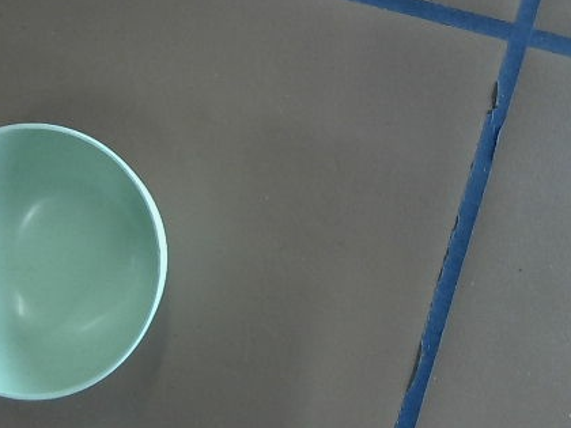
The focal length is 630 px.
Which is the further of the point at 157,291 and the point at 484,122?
the point at 484,122

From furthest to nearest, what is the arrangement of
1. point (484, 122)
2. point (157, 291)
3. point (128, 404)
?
point (128, 404), point (484, 122), point (157, 291)

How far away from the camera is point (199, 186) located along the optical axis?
36.1cm

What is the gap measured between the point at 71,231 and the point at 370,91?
0.613 ft

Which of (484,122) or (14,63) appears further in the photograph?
(14,63)

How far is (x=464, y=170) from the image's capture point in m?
0.345

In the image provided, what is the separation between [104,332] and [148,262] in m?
0.046

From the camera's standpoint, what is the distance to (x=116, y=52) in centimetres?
36.5

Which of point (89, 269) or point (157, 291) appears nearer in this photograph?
point (157, 291)

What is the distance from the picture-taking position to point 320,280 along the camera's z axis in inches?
13.94

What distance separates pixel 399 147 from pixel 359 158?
23 millimetres

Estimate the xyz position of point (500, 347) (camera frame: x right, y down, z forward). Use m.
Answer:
(0.117, 0.073, 0.344)

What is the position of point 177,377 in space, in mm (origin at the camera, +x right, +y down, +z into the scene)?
(-62, 93, 363)

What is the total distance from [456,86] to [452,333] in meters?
0.137

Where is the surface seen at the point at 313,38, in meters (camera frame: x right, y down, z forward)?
(0.016, -0.100, 0.353)

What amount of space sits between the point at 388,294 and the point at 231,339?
92 mm

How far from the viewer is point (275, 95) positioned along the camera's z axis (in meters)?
0.356

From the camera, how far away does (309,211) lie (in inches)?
13.95

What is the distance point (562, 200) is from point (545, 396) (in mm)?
106

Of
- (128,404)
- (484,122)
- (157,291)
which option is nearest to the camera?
(157,291)

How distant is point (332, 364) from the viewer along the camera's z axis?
0.353 metres

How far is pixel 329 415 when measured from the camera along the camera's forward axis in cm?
35.4

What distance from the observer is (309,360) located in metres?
0.355
